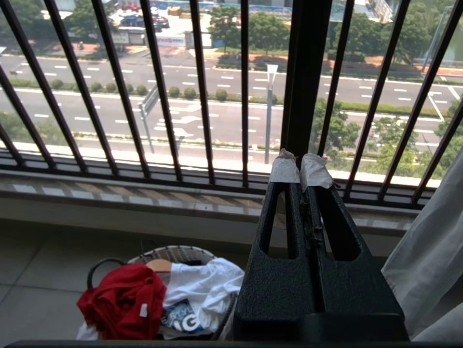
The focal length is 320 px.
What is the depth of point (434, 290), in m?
0.63
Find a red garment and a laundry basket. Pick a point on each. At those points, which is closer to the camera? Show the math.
Red garment: at (132, 286), depth: about 81.0 cm
Laundry basket: at (179, 254), depth: about 98.5 cm
Depths: 81.0 < 98.5
Closer to the camera: red garment
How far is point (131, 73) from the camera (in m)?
0.94
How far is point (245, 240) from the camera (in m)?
1.27
